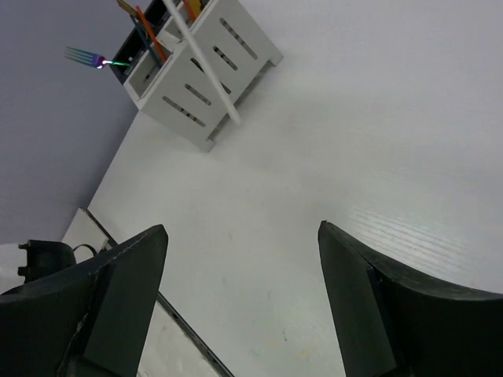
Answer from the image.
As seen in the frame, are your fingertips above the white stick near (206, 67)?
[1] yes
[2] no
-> [2] no
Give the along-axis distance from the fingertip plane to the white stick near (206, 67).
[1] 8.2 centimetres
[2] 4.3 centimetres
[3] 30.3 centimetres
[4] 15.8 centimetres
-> [3] 30.3 centimetres
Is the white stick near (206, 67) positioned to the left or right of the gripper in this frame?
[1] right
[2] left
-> [2] left
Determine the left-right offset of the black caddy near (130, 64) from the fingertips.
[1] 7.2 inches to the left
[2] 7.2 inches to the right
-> [1] 7.2 inches to the left
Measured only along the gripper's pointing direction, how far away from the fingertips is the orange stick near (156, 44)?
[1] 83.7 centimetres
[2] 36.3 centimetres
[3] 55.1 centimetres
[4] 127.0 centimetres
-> [2] 36.3 centimetres
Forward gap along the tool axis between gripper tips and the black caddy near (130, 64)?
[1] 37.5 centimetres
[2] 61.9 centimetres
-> [1] 37.5 centimetres
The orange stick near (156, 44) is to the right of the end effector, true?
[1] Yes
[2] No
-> [2] No
